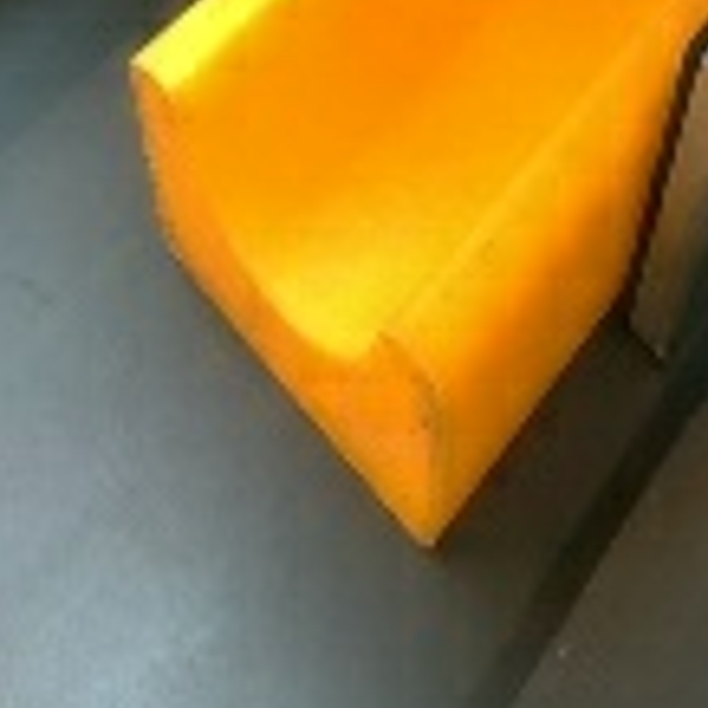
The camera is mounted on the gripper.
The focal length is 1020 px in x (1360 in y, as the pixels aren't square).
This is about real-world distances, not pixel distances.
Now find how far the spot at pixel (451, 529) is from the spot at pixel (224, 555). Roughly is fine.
26 millimeters
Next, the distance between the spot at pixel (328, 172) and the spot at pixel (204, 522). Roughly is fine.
34 millimeters
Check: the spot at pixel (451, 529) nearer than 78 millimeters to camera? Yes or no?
no
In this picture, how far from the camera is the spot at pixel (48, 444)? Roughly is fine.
125 millimeters
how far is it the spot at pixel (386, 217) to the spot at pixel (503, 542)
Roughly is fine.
31 millimeters
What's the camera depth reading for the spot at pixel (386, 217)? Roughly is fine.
120 millimeters
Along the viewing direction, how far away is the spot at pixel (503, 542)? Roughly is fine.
119 millimeters
